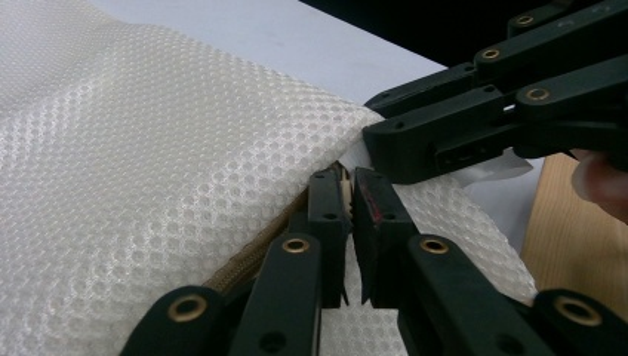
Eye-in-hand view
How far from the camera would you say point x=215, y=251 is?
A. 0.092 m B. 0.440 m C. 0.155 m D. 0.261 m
A. 0.092 m
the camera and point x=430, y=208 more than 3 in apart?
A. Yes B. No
A. Yes
